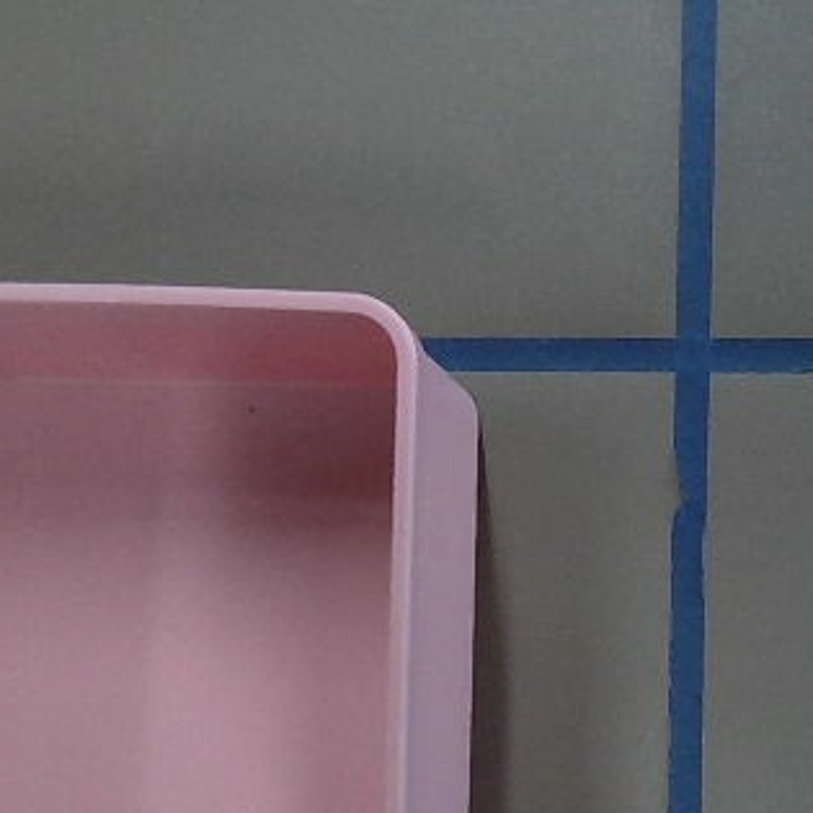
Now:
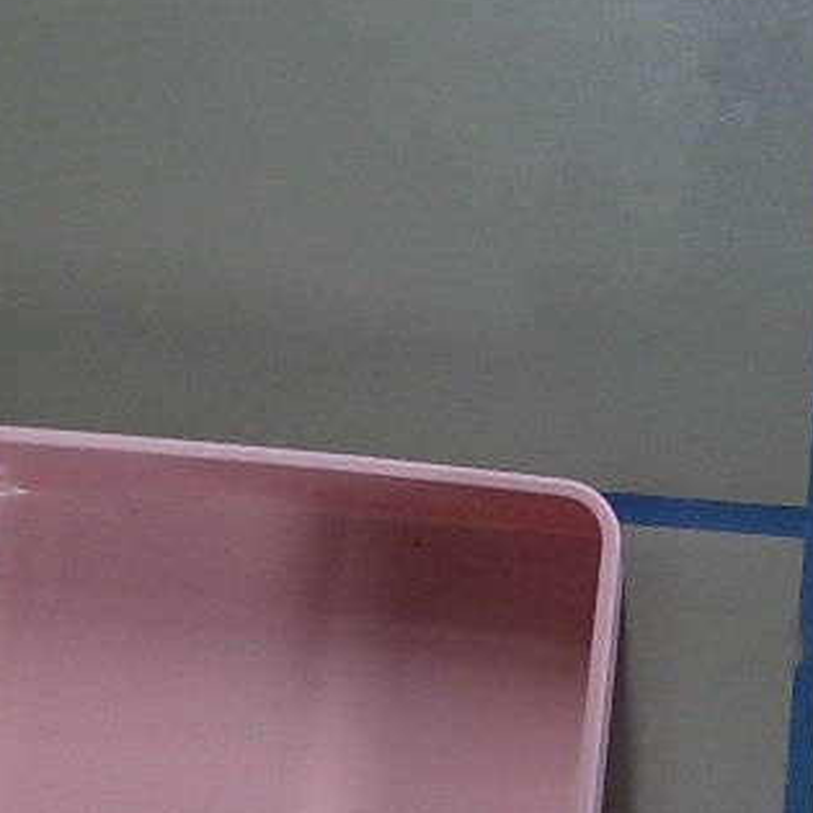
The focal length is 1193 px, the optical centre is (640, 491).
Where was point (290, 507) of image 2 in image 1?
[108, 378]
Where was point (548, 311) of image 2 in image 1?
[376, 140]
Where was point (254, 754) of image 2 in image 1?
[93, 651]
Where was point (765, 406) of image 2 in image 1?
[621, 229]
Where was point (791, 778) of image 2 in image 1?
[674, 634]
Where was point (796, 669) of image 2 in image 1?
[673, 516]
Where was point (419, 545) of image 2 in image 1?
[253, 411]
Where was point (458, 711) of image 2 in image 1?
[309, 588]
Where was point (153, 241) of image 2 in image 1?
out of view
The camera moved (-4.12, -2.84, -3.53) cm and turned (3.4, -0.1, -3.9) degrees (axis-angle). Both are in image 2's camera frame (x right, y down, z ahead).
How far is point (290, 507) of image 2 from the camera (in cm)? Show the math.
In image 1: (108, 378)
Lens distortion: small
With the camera's turn undone = (108, 378) rotated by (-3.4, 0.1, 3.9) degrees = (119, 414)
Disparity in x = 119 - 290 = -171 px
Pixels from centre = 119 - 640 = -521 px
Depth = (focal length · move right - pixels from centre · move ahead) / disparity = (1193 · (-4.12) - (-521) · (-3.53)) / (-171) = (-4915.16 - 1839.13) / (-171) = -6754.29 / (-171) = 39.5 cm
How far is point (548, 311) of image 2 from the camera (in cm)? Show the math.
In image 1: (376, 140)
Lens distortion: small
With the camera's turn undone = (376, 140) rotated by (-3.4, 0.1, 3.9) degrees = (404, 199)
Disparity in x = 404 - 548 = -144 px
Pixels from centre = 404 - 640 = -236 px
Depth = (focal length · move right - pixels from centre · move ahead) / disparity = (1193 · (-4.12) - (-236) · (-3.53)) / (-144) = (-4915.16 - 833.08) / (-144) = -5748.24 / (-144) = 39.9 cm
